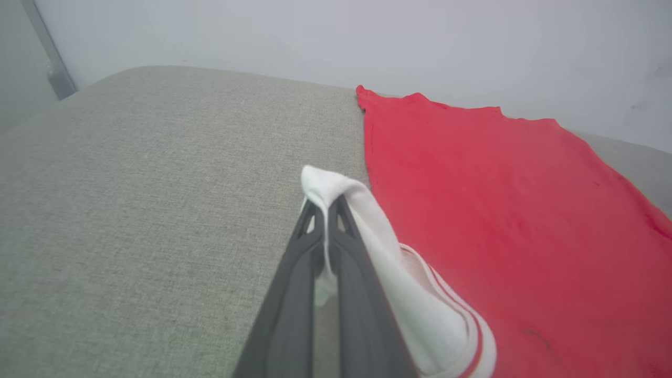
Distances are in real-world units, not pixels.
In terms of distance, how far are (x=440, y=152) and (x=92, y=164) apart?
1.170ft

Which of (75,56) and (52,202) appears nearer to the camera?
(52,202)

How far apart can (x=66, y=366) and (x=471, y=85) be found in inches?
29.07

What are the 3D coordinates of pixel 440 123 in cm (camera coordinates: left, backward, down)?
(-15.0, -36.1, -8.0)

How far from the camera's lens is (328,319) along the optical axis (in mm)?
156

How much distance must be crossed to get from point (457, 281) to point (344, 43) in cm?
52.9

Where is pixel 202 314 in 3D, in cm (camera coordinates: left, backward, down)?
(8.0, -15.3, 8.2)

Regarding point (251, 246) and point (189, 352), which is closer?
point (189, 352)

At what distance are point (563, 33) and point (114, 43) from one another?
1.005m

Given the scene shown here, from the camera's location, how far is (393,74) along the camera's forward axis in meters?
0.592

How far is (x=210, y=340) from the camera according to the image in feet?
0.477

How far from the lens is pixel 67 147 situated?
0.237 metres

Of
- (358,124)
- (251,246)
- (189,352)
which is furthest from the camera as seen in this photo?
(358,124)

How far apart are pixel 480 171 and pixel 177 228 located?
30.2cm

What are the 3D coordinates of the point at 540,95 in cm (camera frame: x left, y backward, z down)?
(-49.6, -59.9, -20.4)

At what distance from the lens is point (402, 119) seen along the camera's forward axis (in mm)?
354

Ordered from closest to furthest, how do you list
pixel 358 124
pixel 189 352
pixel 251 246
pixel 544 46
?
pixel 189 352
pixel 251 246
pixel 358 124
pixel 544 46

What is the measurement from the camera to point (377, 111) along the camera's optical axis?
0.359m

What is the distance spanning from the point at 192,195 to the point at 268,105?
170mm

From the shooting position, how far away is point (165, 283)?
6.38 inches

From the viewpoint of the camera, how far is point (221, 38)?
1.851 feet

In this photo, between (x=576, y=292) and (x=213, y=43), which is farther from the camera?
(x=213, y=43)

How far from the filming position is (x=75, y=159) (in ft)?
0.742
